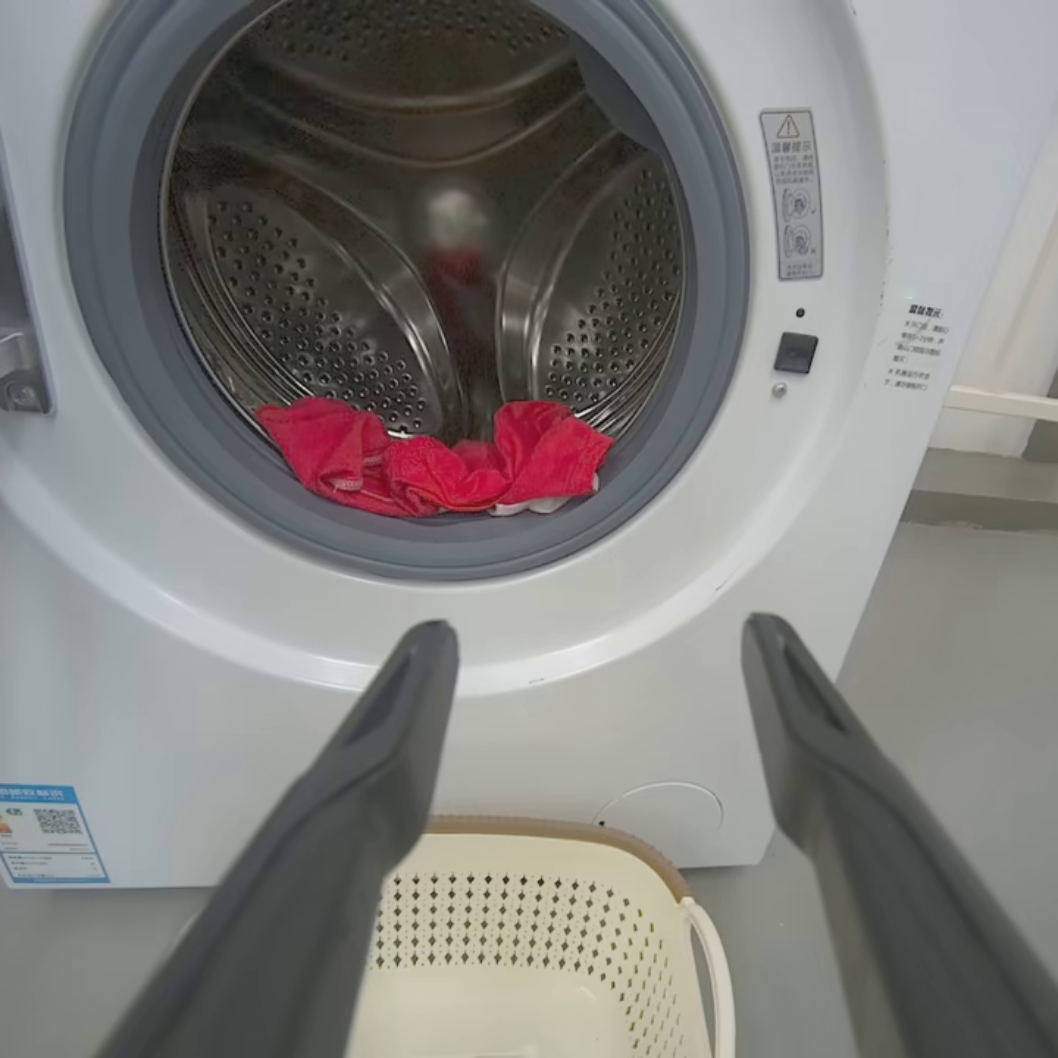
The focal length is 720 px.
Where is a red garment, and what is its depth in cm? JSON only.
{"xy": [376, 472], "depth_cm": 52.3}
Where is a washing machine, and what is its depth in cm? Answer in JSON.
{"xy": [83, 225], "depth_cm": 36.3}
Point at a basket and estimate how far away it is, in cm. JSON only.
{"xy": [540, 913], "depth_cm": 56.3}
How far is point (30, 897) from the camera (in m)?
0.547
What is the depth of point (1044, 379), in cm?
155.8
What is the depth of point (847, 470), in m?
0.454
